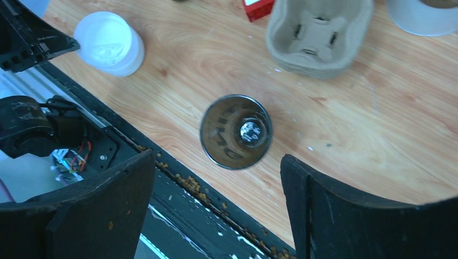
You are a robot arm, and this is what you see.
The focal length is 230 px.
The forward distance from the fingertips along the gripper's pointing direction to the beige pulp tray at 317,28 is 20.8 centimeters.
Measured from the fingertips, the small red block is 27.1 centimeters away.
The white lid at 102,35 is located 34.6 centimeters from the end effector's fingertips.
The left/right displacement of the beige pulp tray relative to the tool tip is 12.2 centimeters to the right.
